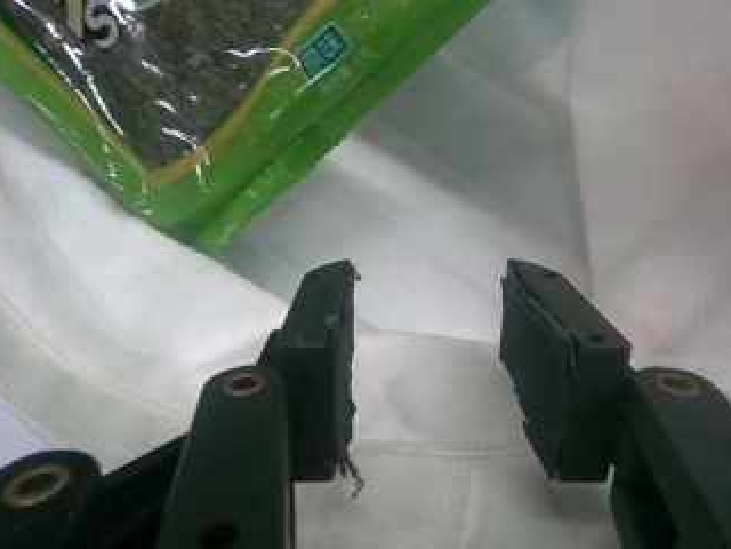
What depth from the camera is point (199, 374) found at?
0.121 meters

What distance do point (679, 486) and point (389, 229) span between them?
0.430 feet

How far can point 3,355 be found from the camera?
0.397 feet

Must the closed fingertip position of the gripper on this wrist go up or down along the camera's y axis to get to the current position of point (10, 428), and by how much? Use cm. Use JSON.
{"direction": "down", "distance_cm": 4.3}

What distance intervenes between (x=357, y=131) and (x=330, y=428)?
0.144 meters

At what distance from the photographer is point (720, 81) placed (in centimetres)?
12.2

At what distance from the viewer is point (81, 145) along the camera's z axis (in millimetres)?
143

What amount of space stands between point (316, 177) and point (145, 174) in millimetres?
62

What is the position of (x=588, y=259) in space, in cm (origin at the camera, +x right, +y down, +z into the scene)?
(7.5, -0.5, 16.4)

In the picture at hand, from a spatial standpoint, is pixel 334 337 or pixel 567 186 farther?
pixel 567 186

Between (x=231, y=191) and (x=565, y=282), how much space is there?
0.098 m

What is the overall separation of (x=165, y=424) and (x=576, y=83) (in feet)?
0.507

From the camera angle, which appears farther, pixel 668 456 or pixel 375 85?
pixel 375 85

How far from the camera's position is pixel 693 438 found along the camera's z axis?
0.185 ft

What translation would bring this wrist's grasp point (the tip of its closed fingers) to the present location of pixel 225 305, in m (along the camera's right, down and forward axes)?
(-0.053, 0.002, 0.029)

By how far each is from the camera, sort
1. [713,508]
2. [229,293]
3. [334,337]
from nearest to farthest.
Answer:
[713,508] < [334,337] < [229,293]

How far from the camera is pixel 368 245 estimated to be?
173mm

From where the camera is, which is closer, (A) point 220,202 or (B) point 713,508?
(B) point 713,508

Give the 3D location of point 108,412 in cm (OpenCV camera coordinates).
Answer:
(-4.9, 2.7, 9.8)

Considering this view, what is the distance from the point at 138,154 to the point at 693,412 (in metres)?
0.143

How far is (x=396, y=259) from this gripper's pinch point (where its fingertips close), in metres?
0.059

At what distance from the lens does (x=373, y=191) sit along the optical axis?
0.183 metres

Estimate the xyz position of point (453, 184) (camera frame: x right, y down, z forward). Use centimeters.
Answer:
(3.3, -3.3, 18.2)

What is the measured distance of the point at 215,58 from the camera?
0.134 meters

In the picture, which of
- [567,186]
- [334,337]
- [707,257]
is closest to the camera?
[334,337]

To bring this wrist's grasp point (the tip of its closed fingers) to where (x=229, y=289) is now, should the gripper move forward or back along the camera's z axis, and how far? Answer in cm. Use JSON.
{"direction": "forward", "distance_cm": 3.2}

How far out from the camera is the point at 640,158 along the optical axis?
14.3cm
